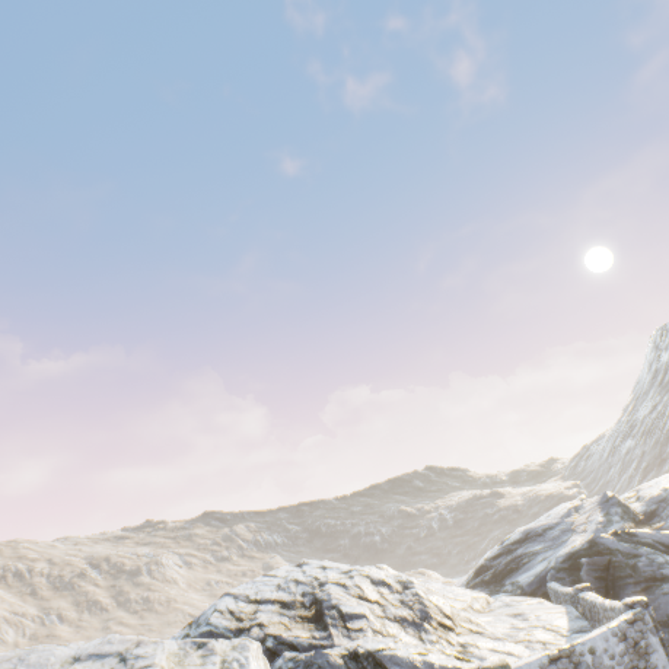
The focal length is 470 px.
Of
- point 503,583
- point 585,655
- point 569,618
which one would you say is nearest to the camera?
point 585,655

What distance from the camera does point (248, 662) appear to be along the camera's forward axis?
1301 cm

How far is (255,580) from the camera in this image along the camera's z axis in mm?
22666

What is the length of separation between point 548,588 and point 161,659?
772 inches

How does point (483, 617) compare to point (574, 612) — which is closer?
point (574, 612)

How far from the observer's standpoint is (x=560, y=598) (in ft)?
72.8

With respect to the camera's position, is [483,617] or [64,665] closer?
[64,665]

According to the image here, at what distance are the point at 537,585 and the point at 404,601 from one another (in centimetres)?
1018

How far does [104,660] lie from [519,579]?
22.8 metres

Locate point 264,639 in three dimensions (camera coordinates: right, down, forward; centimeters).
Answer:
(-216, 1005, 1642)

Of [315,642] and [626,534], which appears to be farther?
[626,534]

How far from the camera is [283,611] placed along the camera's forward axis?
1905 cm

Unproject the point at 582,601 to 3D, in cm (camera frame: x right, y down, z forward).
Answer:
(996, 1055, 1839)

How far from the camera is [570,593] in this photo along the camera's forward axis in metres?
19.9

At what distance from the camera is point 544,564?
27166 mm

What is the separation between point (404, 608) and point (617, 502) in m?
19.0

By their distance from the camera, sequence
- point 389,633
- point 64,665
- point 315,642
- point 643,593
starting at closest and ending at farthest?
point 64,665
point 315,642
point 389,633
point 643,593

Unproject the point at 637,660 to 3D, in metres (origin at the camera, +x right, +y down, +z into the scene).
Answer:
(8.27, 8.80, 12.49)

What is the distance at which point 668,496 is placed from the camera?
31281mm

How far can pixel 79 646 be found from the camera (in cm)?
1473

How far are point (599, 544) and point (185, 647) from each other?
1981 centimetres

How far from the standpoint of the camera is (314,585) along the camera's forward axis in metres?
21.3

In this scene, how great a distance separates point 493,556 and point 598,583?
1151 cm
